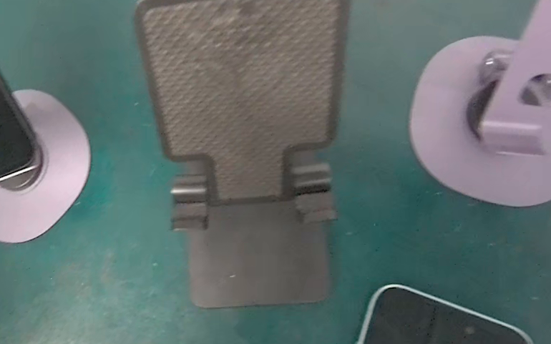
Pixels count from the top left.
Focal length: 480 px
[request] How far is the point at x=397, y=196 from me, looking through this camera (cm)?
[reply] 27.1 cm
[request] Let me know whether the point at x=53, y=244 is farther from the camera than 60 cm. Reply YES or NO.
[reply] NO
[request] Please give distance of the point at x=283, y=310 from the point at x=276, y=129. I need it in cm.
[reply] 10.6 cm
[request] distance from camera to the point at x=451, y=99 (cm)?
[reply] 28.3 cm
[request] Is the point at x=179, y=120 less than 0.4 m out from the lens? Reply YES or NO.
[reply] YES
